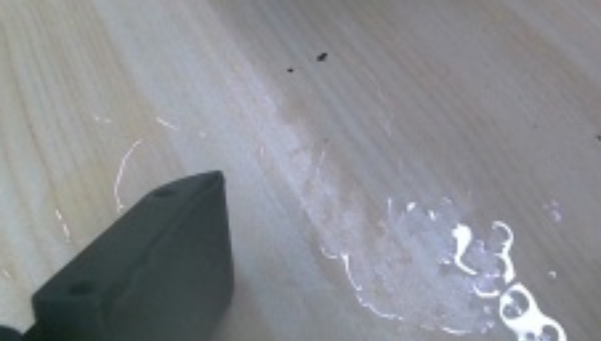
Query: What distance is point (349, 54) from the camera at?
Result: 12.8 cm
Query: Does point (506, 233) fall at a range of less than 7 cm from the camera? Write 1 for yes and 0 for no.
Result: 0
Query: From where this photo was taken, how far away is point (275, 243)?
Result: 11.0 cm
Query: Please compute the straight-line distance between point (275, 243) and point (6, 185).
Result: 5.6 cm
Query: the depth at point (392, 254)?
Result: 10.5 cm
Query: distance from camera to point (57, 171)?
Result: 12.6 cm
